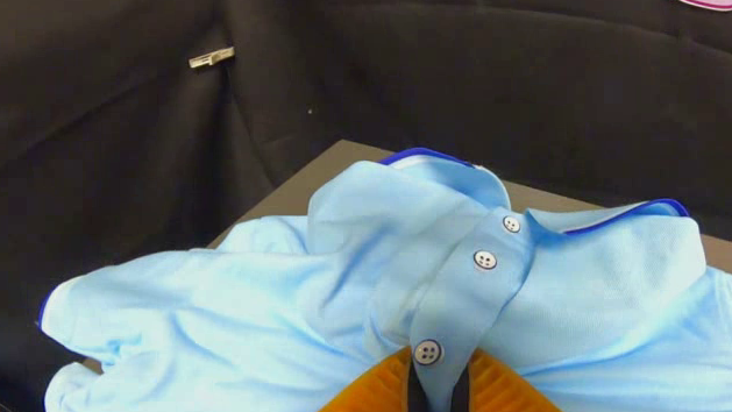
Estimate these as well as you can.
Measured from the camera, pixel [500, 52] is 56.5 cm away.
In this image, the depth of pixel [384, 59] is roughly 70.3 cm.
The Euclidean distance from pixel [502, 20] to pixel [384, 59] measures 25.5 cm.
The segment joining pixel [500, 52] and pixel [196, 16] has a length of 69.4 cm.
